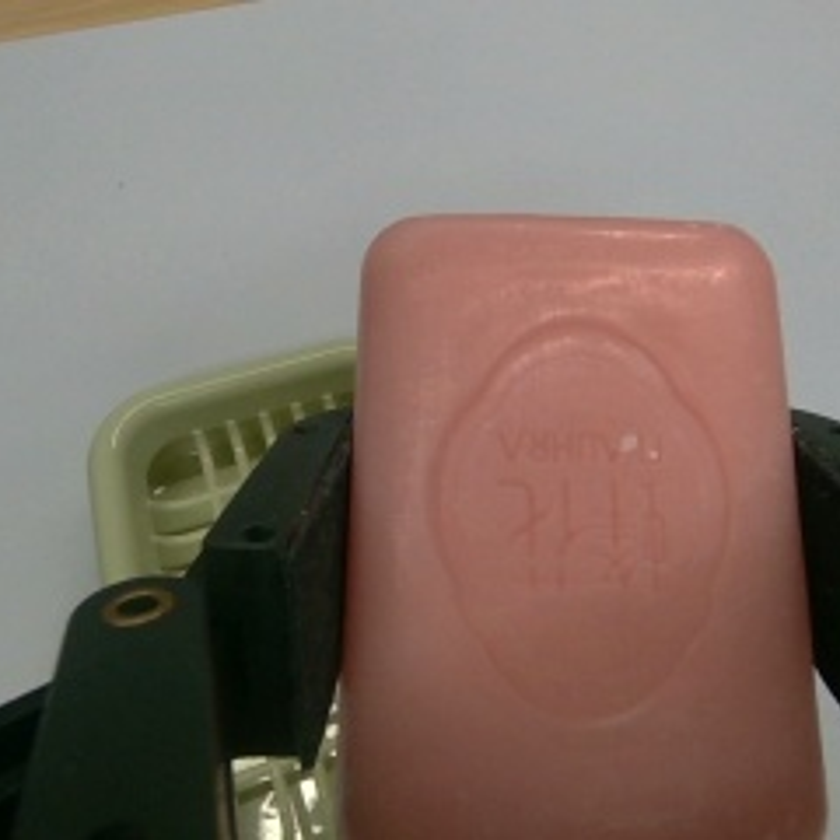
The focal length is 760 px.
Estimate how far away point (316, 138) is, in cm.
27.8
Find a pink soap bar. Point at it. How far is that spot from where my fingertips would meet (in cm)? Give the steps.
Where the fingertips would meet: at (552, 463), depth ≈ 11.2 cm
Pink soap bar: at (579, 701), depth ≈ 6.8 cm
Ahead = object depth - fingertip depth = 6.8 - 11.2 = -4.4 cm
Right of the fingertips ≈ -0.2 cm
Down from the fingertips ≈ 1.9 cm
Total distance = √(ahead² + right² + down²) = √((-4.4)² + (-0.2)² + 1.9²) = 4.8 cm
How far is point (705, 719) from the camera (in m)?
0.068
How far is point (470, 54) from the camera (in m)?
0.306
